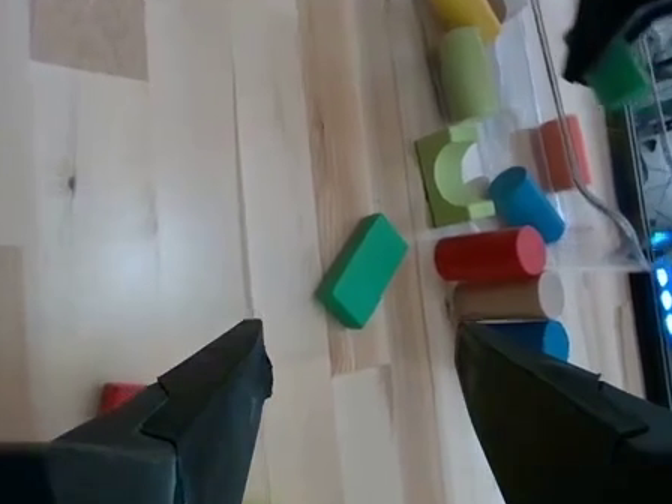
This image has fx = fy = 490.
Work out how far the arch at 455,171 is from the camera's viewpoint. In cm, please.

32.7

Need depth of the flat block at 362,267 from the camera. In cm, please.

26.2

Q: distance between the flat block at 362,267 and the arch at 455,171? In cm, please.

11.1

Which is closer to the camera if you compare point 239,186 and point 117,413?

point 117,413

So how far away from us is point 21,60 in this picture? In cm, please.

18.3

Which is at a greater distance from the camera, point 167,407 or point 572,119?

point 572,119

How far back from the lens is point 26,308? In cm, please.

17.4

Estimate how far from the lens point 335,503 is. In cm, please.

24.8

